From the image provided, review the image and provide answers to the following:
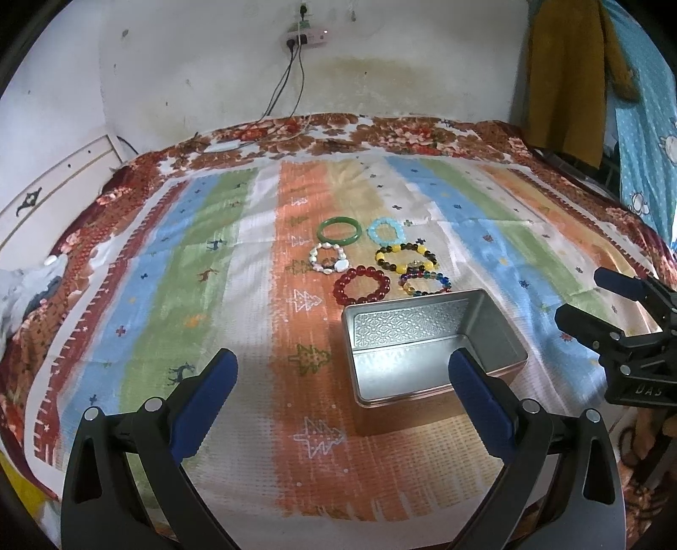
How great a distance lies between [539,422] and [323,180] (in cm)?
62.4

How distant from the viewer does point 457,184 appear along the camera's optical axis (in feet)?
1.997

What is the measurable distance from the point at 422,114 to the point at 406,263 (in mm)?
1025

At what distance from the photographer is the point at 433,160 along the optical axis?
759mm

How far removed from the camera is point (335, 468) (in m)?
0.168

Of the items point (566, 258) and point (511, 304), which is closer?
point (511, 304)

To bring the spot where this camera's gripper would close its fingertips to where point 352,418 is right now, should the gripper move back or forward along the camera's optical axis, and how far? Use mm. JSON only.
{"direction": "forward", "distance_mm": 72}

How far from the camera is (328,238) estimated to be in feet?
1.350

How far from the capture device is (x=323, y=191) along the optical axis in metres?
0.553

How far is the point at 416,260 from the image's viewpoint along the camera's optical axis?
14.74 inches

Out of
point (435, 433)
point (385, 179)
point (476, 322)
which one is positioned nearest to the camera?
point (435, 433)

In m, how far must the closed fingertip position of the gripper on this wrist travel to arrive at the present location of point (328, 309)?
0.177

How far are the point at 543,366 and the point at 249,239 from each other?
0.468 meters

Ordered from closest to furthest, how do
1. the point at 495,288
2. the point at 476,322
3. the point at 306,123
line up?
the point at 476,322 < the point at 495,288 < the point at 306,123

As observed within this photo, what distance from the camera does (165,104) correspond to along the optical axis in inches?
29.26

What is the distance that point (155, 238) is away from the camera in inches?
16.80

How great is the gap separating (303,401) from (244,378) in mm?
62

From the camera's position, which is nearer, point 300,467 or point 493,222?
point 300,467

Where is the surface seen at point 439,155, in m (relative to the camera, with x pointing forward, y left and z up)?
(0.806, -0.342, 0.440)

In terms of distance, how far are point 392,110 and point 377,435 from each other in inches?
47.73

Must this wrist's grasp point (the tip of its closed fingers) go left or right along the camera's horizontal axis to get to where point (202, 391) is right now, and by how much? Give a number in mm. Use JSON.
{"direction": "left", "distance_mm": 48}

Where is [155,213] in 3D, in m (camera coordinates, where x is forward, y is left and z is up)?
(0.519, 0.476, 0.168)

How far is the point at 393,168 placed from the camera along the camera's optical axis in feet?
2.211

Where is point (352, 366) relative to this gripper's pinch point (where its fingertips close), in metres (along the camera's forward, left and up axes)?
(0.045, -0.007, -0.026)

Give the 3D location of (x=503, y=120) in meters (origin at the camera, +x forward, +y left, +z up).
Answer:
(1.024, -0.875, 0.866)

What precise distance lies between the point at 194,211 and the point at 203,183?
182 millimetres

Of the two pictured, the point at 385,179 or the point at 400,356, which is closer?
the point at 400,356
